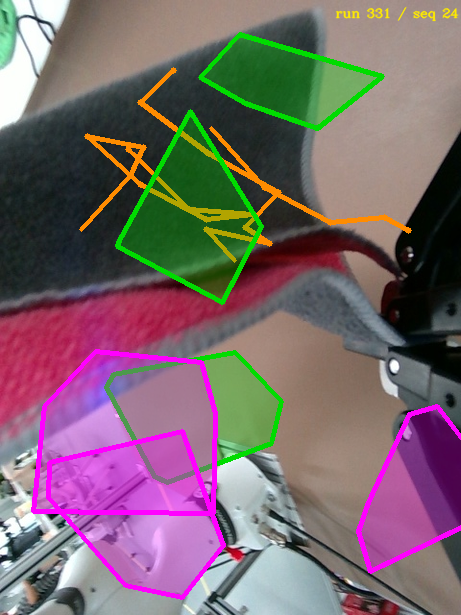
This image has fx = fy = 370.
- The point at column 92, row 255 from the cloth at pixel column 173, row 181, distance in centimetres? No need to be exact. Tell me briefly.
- About 4 centimeters apart.
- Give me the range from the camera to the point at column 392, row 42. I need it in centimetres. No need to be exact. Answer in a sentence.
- Its depth is about 35 centimeters.
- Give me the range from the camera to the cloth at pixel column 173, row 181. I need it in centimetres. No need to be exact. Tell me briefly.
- Somewhere near 12 centimeters.
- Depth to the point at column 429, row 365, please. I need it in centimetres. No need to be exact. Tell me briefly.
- Looks like 10 centimeters.
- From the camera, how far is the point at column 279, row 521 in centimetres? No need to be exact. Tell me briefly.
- Roughly 73 centimeters.
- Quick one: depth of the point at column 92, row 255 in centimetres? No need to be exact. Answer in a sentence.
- It's 11 centimeters away.
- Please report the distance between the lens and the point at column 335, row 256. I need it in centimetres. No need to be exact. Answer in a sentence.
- It's about 12 centimeters away.
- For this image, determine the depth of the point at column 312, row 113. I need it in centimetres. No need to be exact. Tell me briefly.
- 13 centimeters, roughly.
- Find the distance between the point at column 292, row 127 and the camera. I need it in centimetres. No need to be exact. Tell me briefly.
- Depth: 13 centimeters.
